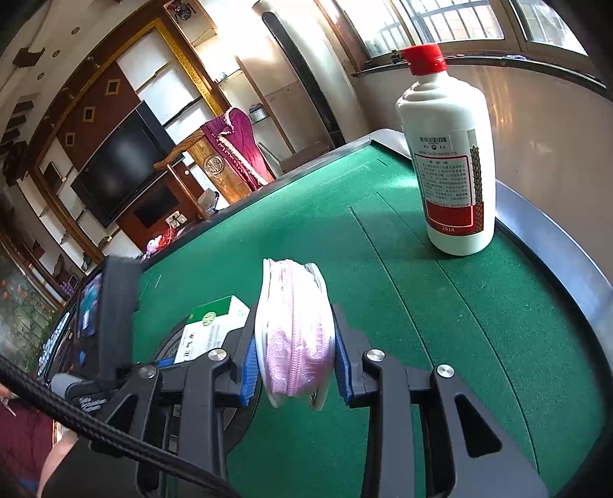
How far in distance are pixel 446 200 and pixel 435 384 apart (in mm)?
158

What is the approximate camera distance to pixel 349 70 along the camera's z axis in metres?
1.339

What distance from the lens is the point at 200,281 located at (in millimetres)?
413

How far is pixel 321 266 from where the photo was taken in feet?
0.939

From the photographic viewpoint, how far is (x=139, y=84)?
1.340 metres

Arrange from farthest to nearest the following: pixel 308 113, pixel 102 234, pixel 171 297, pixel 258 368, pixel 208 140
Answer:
pixel 102 234
pixel 308 113
pixel 208 140
pixel 171 297
pixel 258 368

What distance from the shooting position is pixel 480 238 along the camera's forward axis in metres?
0.170

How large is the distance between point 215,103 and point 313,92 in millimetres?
814

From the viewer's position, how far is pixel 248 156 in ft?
3.412

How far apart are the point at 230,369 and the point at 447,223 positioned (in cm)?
20.1

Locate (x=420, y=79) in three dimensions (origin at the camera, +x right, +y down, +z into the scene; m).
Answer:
(0.094, -0.130, 0.123)

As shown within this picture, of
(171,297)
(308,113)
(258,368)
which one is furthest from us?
(308,113)

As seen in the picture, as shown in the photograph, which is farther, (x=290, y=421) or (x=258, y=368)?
(x=290, y=421)

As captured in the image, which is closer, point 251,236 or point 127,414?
point 127,414

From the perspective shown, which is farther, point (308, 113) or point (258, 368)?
point (308, 113)

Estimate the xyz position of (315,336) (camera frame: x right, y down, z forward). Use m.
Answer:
(0.009, 0.035, 0.096)

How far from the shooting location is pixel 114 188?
171.9 cm

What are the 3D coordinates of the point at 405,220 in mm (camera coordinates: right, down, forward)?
(135, -39, 264)

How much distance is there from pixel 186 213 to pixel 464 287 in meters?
2.318

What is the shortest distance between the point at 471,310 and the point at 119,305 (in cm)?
26.3

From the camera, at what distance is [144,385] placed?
0.192 feet

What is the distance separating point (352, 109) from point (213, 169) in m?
1.089

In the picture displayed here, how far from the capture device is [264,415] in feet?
0.585
